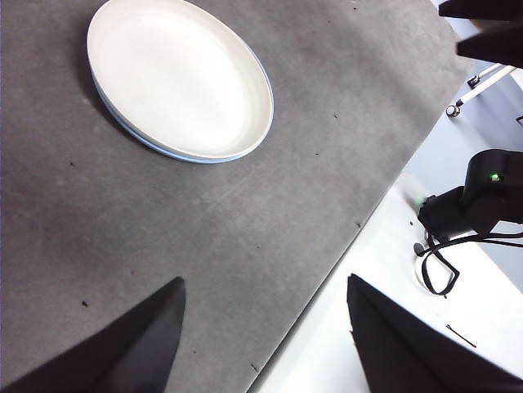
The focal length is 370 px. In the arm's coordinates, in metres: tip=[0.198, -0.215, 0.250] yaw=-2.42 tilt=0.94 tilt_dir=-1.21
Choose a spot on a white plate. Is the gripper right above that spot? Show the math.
White plate: pixel (181, 78)
Spot straight below the gripper: (149, 355)
Offset right in the image ≈ -0.010 m, ignoring height (the point only appears right of the landing spot because of the viewpoint)
Offset up in the image ≈ 0.286 m
Image right, in the arm's axes = (cos(yaw), sin(yaw)) = (cos(-2.42), sin(-2.42)) = (-0.751, -0.661)
Image up, in the arm's axes = (-sin(yaw), cos(yaw)) = (0.661, -0.751)
Move = offset right * image right + offset up * image up = -0.010 * (-0.751, -0.661) + 0.286 * (0.661, -0.751) = (0.197, -0.208) m
Goal = tip + move = (0.198, -0.215) + (0.197, -0.208) = (0.395, -0.423) m
Length of the move = sqrt(0.197^2 + (-0.208)^2) = 0.286 m
Lined up (within 0.02 m)? 0.286 >= 0.02, so no
